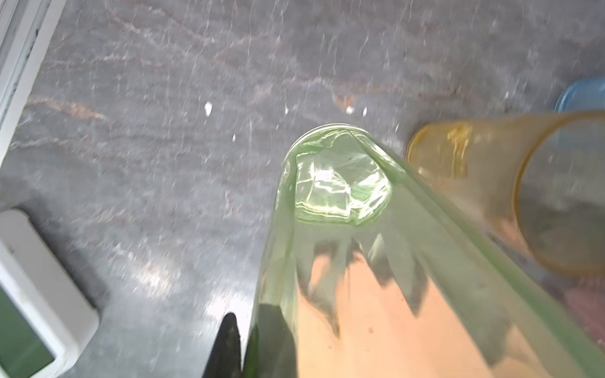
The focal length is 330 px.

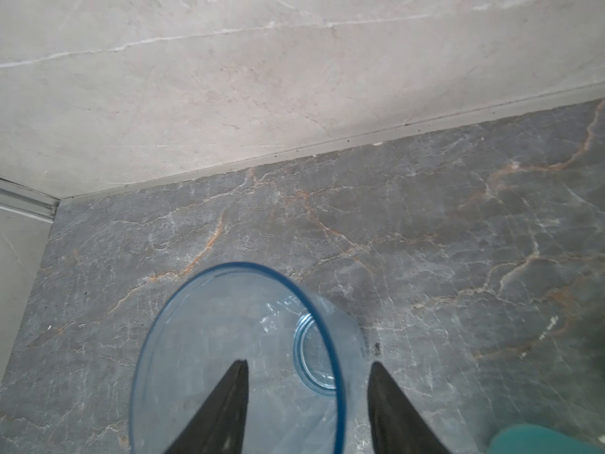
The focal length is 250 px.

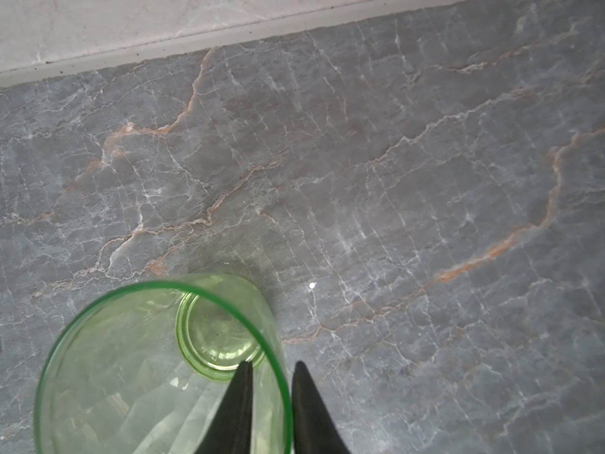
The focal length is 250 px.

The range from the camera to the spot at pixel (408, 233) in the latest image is 175 millimetres.
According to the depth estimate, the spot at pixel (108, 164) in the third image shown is 162 millimetres from the camera.
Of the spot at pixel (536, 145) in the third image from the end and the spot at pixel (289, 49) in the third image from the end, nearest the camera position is the spot at pixel (536, 145) in the third image from the end.
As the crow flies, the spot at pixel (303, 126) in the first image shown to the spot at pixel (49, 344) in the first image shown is 272 millimetres.
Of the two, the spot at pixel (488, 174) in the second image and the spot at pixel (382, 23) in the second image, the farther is the spot at pixel (488, 174) in the second image.
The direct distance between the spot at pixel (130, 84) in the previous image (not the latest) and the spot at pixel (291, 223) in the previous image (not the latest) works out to 185 millimetres.
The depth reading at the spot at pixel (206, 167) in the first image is 295 millimetres.
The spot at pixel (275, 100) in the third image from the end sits 293 millimetres from the camera.
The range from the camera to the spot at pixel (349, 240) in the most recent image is 172 millimetres.
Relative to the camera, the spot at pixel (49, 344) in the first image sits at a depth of 254 millimetres.
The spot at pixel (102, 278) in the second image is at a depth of 337 millimetres.
